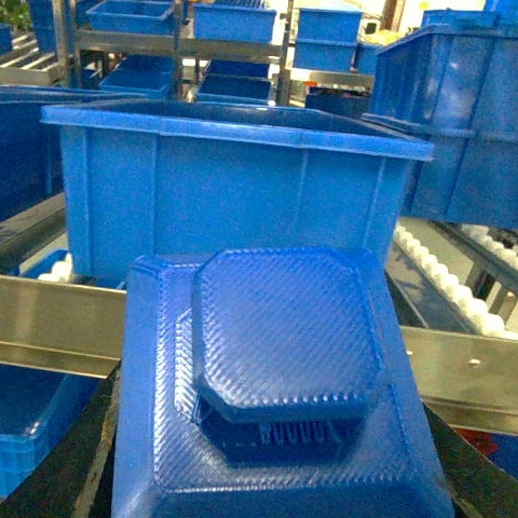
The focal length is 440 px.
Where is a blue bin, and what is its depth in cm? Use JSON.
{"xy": [205, 177], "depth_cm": 40.0}
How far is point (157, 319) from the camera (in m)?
0.068
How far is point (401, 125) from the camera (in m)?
0.791
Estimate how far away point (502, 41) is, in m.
0.694
